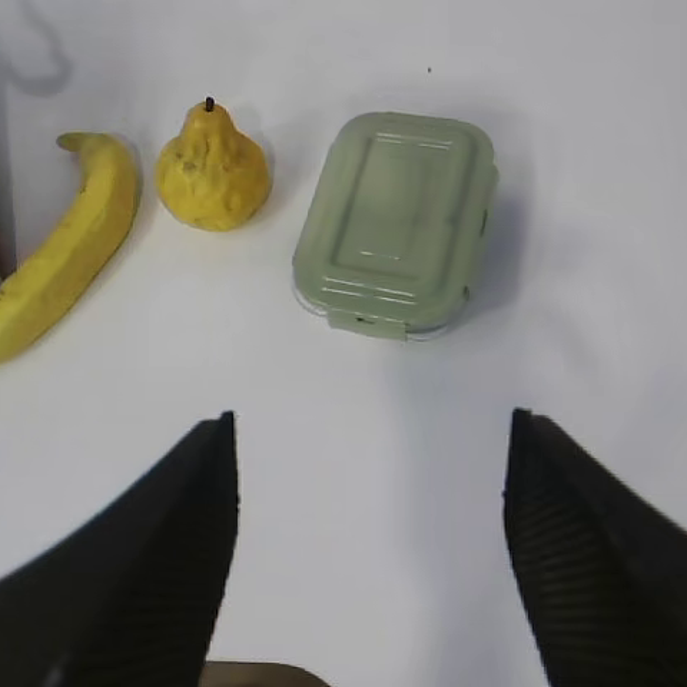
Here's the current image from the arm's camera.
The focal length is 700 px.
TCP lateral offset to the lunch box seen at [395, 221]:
20 mm right
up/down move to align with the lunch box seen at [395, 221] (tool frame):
44 mm down
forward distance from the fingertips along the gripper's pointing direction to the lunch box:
293 mm
